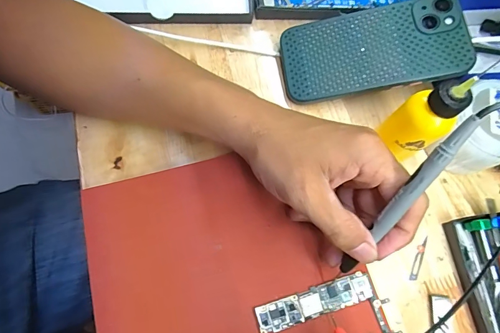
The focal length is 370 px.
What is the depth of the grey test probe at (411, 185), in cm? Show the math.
Edge pixels: (476, 115), (341, 272)
True size ≈ 12.5 cm
Size in pixels = √((476 − 341)² + (272 − 115)²) = 207 px
Depth = focal length × true size / size in pixels = 370 × 12.5 / 207 = 22.3 cm
